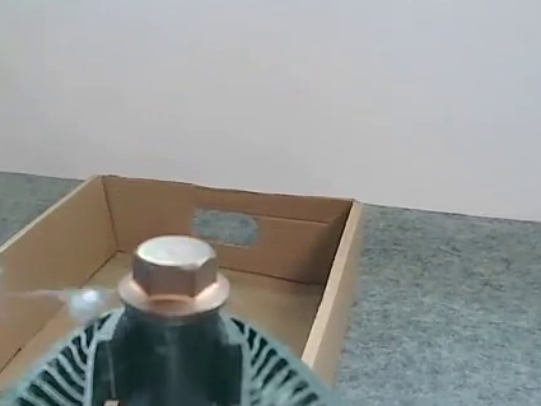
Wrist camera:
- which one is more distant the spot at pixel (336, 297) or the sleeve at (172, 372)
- the spot at pixel (336, 297)
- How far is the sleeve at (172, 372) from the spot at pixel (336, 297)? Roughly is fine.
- 178 millimetres
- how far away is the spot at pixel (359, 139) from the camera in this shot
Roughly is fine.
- 440 millimetres
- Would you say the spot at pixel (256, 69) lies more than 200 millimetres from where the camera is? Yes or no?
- yes
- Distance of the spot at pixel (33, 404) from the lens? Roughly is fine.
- 90 millimetres
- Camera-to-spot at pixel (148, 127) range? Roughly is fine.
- 481 millimetres
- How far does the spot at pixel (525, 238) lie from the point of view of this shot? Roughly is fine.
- 424 millimetres
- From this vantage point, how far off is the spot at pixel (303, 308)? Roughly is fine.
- 354 millimetres
